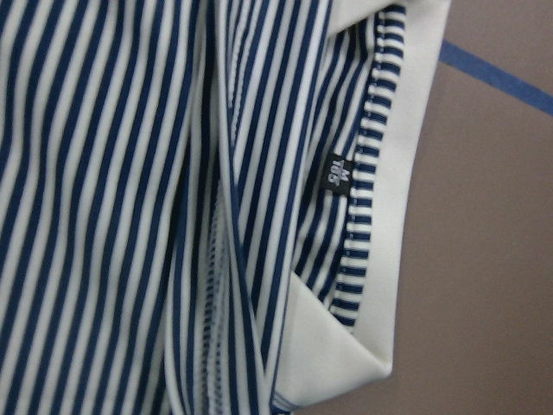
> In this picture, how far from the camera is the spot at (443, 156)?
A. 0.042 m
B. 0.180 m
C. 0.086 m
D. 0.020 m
B. 0.180 m
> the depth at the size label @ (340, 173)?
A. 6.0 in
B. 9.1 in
A. 6.0 in
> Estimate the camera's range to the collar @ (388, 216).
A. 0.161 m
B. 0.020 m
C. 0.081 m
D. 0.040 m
A. 0.161 m
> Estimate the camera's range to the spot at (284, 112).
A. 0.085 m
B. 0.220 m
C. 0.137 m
C. 0.137 m
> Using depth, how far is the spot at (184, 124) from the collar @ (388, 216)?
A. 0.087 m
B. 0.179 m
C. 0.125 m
A. 0.087 m
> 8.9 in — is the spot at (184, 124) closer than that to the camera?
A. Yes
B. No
A. Yes
